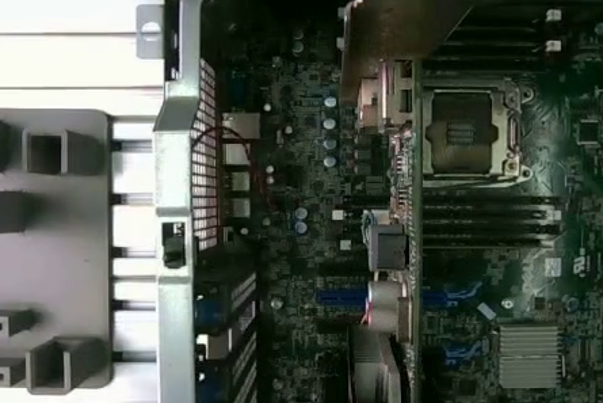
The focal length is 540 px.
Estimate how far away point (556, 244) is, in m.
0.381
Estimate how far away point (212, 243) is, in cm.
33.1
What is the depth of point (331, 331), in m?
0.383
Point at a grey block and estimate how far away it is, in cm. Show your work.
Pixel: (58, 364)
Edges: (26, 365), (105, 365)
Apparent span = 105 - 26 = 79 px
Physical span ≈ 5.4 cm
Distance from the camera = focal length · physical span / apparent span = 540 · 5.4 / 79 = 36.9 cm
